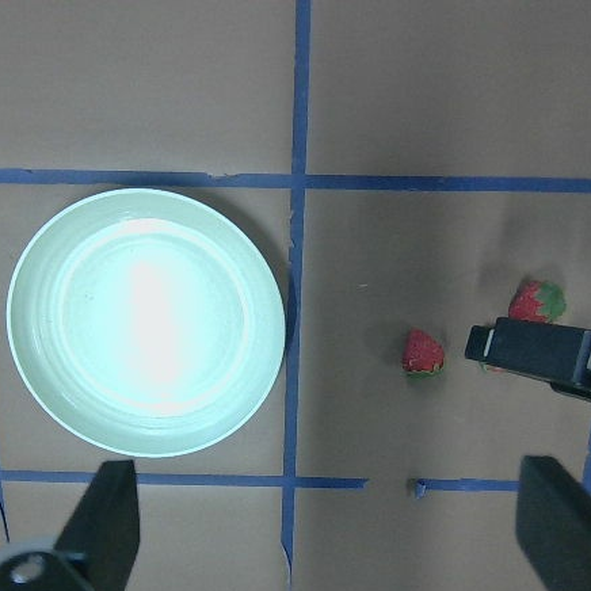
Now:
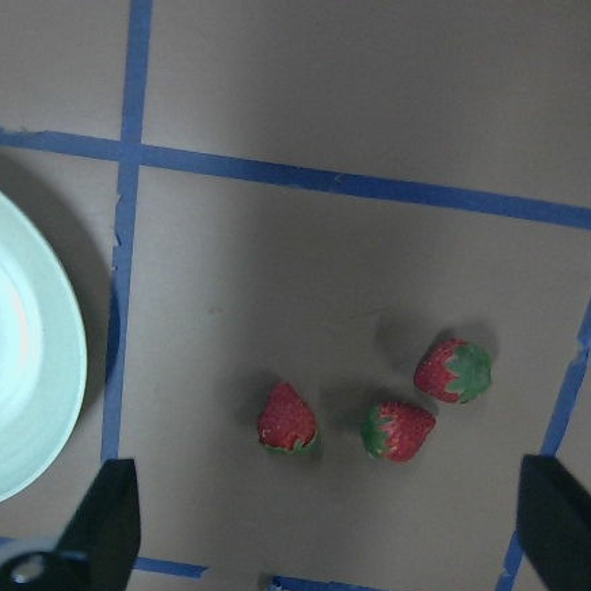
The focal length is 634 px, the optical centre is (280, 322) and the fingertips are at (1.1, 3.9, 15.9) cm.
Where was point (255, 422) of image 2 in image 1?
[397, 361]
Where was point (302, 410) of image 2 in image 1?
[432, 346]
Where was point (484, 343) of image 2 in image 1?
[556, 281]
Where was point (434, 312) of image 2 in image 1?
[517, 264]
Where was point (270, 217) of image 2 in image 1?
[397, 213]
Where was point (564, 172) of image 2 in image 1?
out of view
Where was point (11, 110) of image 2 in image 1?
[215, 163]
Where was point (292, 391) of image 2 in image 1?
[423, 334]
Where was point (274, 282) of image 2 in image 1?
[403, 257]
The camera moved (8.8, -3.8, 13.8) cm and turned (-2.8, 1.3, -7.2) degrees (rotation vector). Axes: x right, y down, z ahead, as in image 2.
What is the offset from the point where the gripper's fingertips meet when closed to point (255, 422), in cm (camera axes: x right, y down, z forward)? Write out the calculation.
Match in image 1: (397, 361)
Lens distortion: small
With the camera's turn undone = (397, 361) rotated by (2.8, -1.3, 7.2) degrees = (378, 343)
Disparity in x = 378 − 255 = 123 px
Pixels from centre = 378 − 280 = 98 px
Depth = (focal length × move right − pixels from centre × move ahead) / disparity = (634 × 8.8 − 98 × 13.8) / 123 = (5579.2 − 1352.4) / 123 = 4226.8 / 123 = 34.4 cm
Right of the camera = (x − centre x) × depth / focal length = (255 − 280) × 34.4 / 634 = -1.4 cm
Down from the camera = (y − centre y) × depth / focal length = (422 − 322) × 34.4 / 634 = 5.4 cm
Offset = (right, down, depth) − fingertips = (-1.4, 5.4, 34.4) − (1.1, 3.9, 15.9) = (-2.5, 1.5, 18.5) cm
Would closing now pinch that exact spot? no
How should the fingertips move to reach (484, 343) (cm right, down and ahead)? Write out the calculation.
Match in image 1: (556, 281)
Lens distortion: small
With the camera's turn undone = (556, 281) rotated by (2.8, -1.3, 7.2) degrees = (545, 284)
Disparity in x = 545 − 484 = 61 px
Pixels from centre = 545 − 280 = 265 px
Depth = (focal length × move right − pixels from centre × move ahead) / disparity = (634 × 8.8 − 265 × 13.8) / 61 = (5579.2 − 3657) / 61 = 1922.2 / 61 = 31.5 cm
Right of the camera = (x − centre x) × depth / focal length = (484 − 280) × 31.5 / 634 = 10.1 cm
Down from the camera = (y − centre y) × depth / focal length = (343 − 322) × 31.5 / 634 = 1.0 cm
Offset = (right, down, depth) − fingertips = (10.1, 1.0, 31.5) − (1.1, 3.9, 15.9) = (9.0, -2.9, 15.6) cm
Would closing now pinch that exact spot? no
